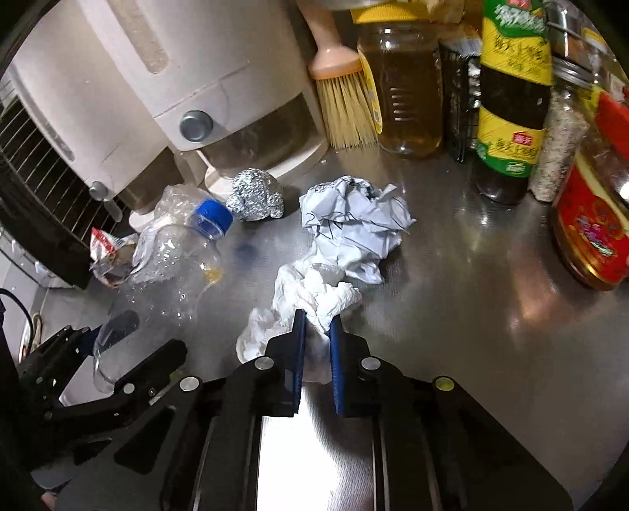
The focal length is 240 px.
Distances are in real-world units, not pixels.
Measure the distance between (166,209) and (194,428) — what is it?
19.7 cm

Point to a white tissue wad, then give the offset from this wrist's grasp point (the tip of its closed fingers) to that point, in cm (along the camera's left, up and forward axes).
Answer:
[310,291], offset (0.3, 1.9, -0.5)

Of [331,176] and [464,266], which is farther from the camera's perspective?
[331,176]

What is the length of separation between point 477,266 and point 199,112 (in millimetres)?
216

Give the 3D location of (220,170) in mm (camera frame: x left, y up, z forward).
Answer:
(98, 93, 231)

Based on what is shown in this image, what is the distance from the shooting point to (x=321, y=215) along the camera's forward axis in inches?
4.79

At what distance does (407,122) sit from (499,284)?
0.141 m

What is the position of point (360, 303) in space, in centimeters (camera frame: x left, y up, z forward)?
(-2.6, -2.5, 13.4)

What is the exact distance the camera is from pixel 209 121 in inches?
5.73

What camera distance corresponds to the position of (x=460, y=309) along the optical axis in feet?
0.383

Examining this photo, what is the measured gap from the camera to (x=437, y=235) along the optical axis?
0.480 feet

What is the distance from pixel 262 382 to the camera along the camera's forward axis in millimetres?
71

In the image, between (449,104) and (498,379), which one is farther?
(449,104)

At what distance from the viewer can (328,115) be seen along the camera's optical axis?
201 mm

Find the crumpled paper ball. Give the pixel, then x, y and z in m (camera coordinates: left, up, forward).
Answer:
[354,224], at (-0.021, 0.018, 0.123)

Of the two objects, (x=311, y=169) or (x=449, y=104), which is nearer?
(x=449, y=104)

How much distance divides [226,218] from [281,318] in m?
0.089

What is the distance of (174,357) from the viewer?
11.8 cm

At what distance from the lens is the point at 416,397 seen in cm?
6.5
